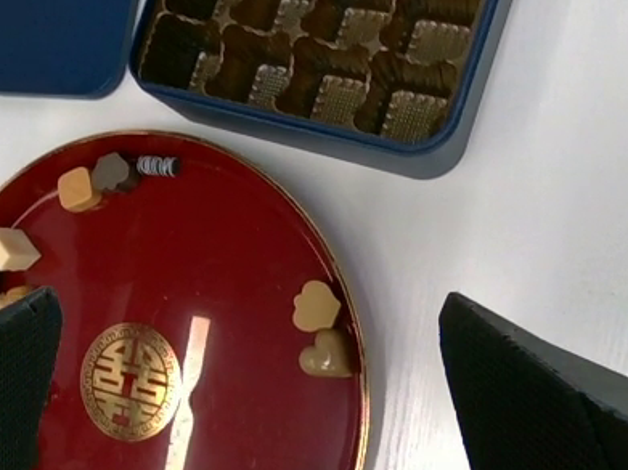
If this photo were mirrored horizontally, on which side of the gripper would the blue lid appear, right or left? right
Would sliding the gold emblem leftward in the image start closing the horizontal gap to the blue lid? yes
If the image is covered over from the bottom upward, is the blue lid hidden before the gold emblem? no
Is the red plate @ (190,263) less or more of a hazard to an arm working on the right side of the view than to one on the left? less
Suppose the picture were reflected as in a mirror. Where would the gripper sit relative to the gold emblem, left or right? left
